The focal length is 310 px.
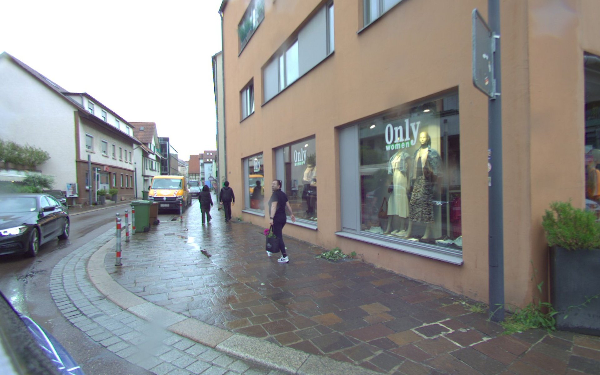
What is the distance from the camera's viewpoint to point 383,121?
6.18 metres

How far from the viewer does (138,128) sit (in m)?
48.1

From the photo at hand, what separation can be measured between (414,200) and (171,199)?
15.5m

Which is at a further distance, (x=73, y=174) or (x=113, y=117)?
(x=113, y=117)

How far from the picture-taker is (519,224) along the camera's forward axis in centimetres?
337

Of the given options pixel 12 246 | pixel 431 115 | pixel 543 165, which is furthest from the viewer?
pixel 12 246

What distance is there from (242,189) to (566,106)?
11550 millimetres

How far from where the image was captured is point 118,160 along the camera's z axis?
3308 centimetres

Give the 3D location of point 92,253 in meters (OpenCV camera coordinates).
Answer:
(-4.82, 1.55, 7.42)

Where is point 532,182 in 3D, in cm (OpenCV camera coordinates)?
(246, -4, 323)

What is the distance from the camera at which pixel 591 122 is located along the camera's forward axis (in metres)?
3.52

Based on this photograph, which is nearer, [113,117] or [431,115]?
[431,115]

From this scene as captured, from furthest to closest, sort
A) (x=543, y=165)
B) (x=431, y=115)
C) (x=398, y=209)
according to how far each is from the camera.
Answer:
1. (x=398, y=209)
2. (x=431, y=115)
3. (x=543, y=165)

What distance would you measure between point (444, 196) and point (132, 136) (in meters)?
40.7

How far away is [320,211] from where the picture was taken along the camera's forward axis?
23.8 feet

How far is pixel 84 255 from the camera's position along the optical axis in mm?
7224

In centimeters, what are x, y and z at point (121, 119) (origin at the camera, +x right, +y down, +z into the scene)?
(-1876, -697, 3357)

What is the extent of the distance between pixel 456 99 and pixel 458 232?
2549 millimetres

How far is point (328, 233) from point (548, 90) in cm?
463

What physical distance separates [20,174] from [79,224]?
36.1ft

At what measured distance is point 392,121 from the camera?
5702 mm

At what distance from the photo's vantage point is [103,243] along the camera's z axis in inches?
314

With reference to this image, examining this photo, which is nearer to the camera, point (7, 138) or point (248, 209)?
point (248, 209)
